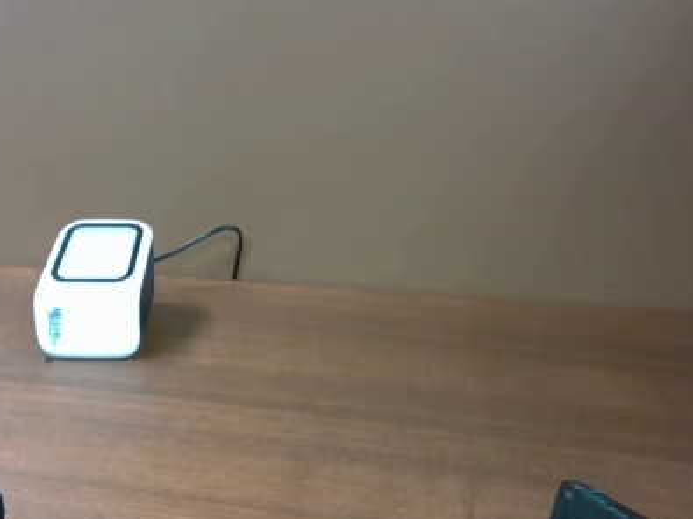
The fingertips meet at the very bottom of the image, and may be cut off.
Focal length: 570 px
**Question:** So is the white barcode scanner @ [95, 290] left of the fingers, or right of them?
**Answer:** Left, as far as I can tell.

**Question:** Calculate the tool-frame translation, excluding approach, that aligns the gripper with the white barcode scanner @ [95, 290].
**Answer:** You'd move 15.4 cm left and 12.2 cm down.

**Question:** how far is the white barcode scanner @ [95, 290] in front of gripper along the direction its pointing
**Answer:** Estimated 36.6 cm.

